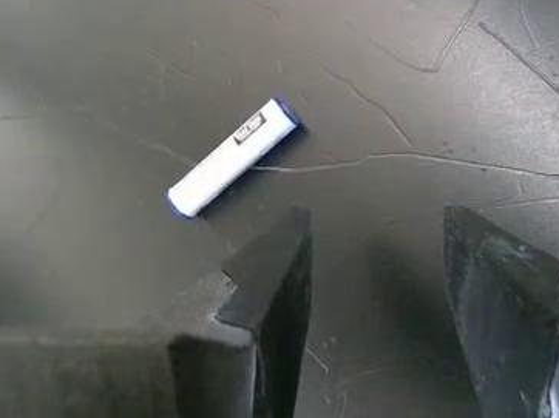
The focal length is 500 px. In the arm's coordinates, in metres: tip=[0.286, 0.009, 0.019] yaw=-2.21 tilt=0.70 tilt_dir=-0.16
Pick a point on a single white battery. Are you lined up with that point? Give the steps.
Single white battery: at (232, 156)
Going straight down, the gripper lands at: (397, 236)
Gap right in the image ≈ -0.043 m
Gap up in the image ≈ 0.022 m
Image right, in the arm's axes = (cos(yaw), sin(yaw)) = (cos(-2.21), sin(-2.21)) = (-0.597, -0.803)
Image up, in the arm's axes = (-sin(yaw), cos(yaw)) = (0.803, -0.597)
Move = gap right * image right + gap up * image up = -0.043 * (-0.597, -0.803) + 0.022 * (0.803, -0.597) = (0.043, 0.021) m
Target = tip + move = (0.286, 0.009) + (0.043, 0.021) = (0.329, 0.030) m
Distance to move = sqrt(0.043^2 + 0.021^2) = 0.048 m
Lined up (within 0.02 m)? 0.048 >= 0.02, so no
